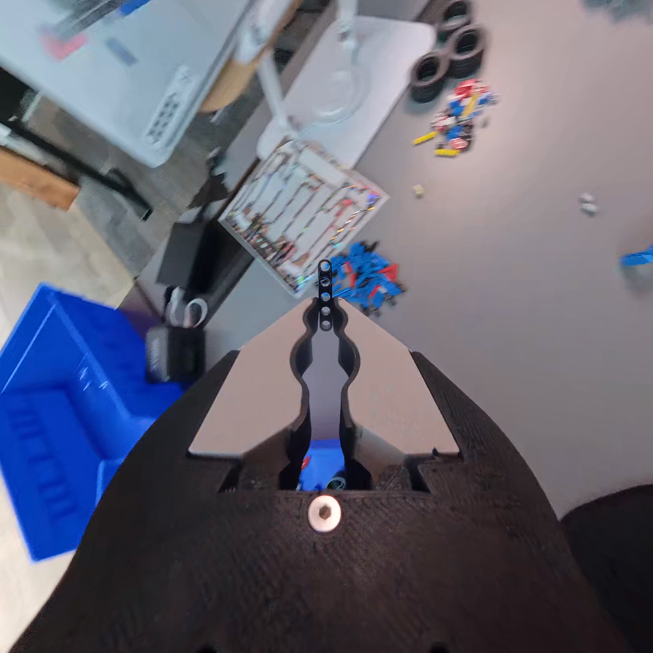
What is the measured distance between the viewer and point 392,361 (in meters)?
0.092

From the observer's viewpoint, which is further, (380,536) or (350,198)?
(350,198)

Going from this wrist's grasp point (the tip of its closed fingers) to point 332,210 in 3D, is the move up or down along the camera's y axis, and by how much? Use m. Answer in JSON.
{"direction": "up", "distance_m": 0.133}

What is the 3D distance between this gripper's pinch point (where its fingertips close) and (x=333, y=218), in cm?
23.0

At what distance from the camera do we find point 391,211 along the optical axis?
0.324 m

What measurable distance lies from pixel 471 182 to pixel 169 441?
0.351 m

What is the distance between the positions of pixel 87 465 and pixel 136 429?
0.297 ft

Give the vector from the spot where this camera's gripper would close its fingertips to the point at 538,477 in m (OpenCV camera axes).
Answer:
(0.184, 0.145, 0.085)

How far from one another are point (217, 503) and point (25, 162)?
8.412ft

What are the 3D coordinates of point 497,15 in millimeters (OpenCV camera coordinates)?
(194, -352, 310)

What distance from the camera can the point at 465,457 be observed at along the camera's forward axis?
0.064 meters

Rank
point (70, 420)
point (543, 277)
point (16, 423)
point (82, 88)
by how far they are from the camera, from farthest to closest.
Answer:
point (70, 420)
point (16, 423)
point (543, 277)
point (82, 88)

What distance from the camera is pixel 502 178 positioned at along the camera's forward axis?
284 mm

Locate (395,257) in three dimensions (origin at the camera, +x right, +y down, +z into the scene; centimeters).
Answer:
(7.9, -7.9, 31.4)

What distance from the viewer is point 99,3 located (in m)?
0.175

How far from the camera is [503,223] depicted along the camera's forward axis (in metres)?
0.278

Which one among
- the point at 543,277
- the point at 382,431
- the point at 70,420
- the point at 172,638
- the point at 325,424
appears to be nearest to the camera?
the point at 172,638

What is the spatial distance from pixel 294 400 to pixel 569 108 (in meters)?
0.394

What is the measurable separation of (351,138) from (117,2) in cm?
24.6

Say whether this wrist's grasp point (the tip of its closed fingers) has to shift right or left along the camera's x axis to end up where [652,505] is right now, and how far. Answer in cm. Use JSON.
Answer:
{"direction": "right", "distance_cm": 24.1}

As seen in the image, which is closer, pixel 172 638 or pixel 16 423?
pixel 172 638

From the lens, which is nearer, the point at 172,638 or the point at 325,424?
the point at 172,638

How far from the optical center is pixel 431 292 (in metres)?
0.294

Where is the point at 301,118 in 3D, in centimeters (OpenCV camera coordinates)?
(-3.5, -29.1, 38.3)

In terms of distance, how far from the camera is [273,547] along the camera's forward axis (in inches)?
1.81

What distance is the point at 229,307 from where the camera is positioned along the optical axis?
392mm
